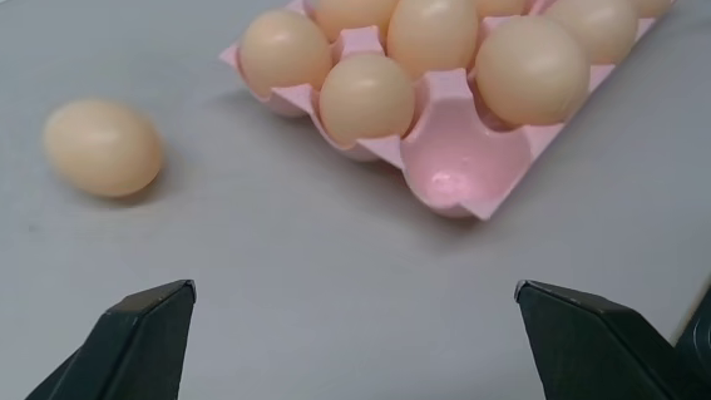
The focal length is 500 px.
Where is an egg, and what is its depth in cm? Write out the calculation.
Location: (366, 102)
Edge pixels: (319, 107), (412, 87)
Apparent span = sqrt((412 - 319)^2 + (107 - 87)^2) = 95 px
True span: about 3.7 cm
Distance from the camera = focal length * true span / apparent span = 500 * 3.7 / 95 = 19.5 cm
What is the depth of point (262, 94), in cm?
21.0
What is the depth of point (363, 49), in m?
0.208
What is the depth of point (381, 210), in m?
0.203
